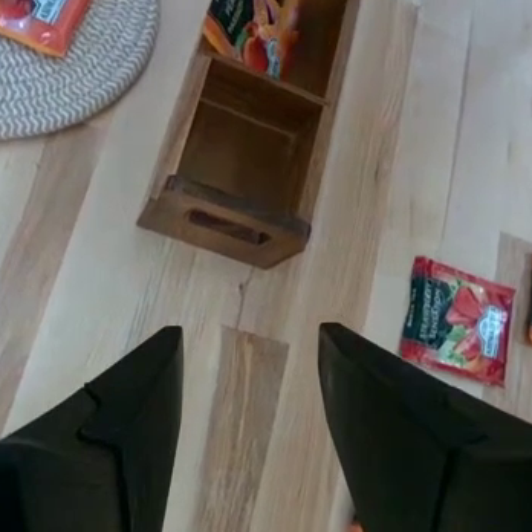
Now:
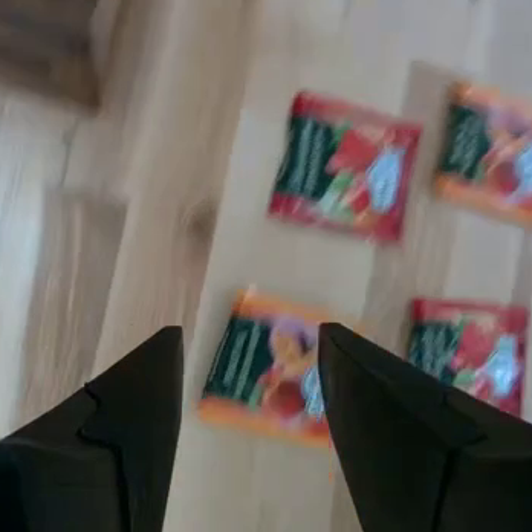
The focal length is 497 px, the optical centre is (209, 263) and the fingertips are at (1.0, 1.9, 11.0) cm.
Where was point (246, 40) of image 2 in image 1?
[377, 214]
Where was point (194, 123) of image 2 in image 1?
[340, 279]
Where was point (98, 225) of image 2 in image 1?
[264, 364]
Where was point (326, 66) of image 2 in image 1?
[437, 236]
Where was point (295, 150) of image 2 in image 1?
[419, 305]
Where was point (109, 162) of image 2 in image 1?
[274, 309]
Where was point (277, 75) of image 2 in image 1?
[400, 243]
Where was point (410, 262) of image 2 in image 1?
[511, 402]
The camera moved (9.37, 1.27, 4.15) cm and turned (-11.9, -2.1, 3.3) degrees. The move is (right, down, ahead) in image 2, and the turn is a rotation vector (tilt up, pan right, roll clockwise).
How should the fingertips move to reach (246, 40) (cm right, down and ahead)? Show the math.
In image 1: (377, 214)
Lens distortion: small
Corrected for the turn = (377, 214) rotated by (11.9, 2.1, -3.3) degrees = (400, 94)
Parallax in x = 400 − 246 = 154 px
Pixels from centre = 400 − 209 = 191 px
Depth = (focal length × move right − pixels from centre × move ahead) ÷ parallax = (497 × 9.37 − 191 × 4.15) ÷ 154 = (4656.89 − 792.65) ÷ 154 = 3864.24 ÷ 154 = 25.1 cm
Right of the camera = (x − centre x) × depth ÷ focal length = (246 − 209) × 25.1 ÷ 497 = 1.9 cm
Down from the camera = (y − centre y) × depth ÷ focal length = (40 − 263) × 25.1 ÷ 497 = -11.3 cm
Offset = (right, down, depth) − fingertips = (1.9, -11.3, 25.1) − (1.0, 1.9, 11.0) = (0.9, -13.2, 14.1) cm
Between the fingers? no
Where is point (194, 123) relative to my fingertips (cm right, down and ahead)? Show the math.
In image 1: (340, 279)
Lens distortion: small
Corrected for the turn = (340, 279) rotated by (11.9, 2.1, -3.3) degrees = (360, 166)
Parallax in x = 360 − 194 = 166 px
Pixels from centre = 360 − 209 = 151 px
Depth = (focal length × move right − pixels from centre × move ahead) ÷ parallax = (497 × 9.37 − 151 × 4.15) ÷ 166 = (4656.89 − 626.65) ÷ 166 = 4030.24 ÷ 166 = 24.3 cm
Right of the camera = (x − centre x) × depth ÷ focal length = (194 − 209) × 24.3 ÷ 497 = -0.7 cm
Down from the camera = (y − centre y) × depth ÷ focal length = (123 − 263) × 24.3 ÷ 497 = -6.8 cm
Offset = (right, down, depth) − fingertips = (-0.7, -6.8, 24.3) − (1.0, 1.9, 11.0) = (-1.7, -8.7, 13.3) cm
Between the fingers? no
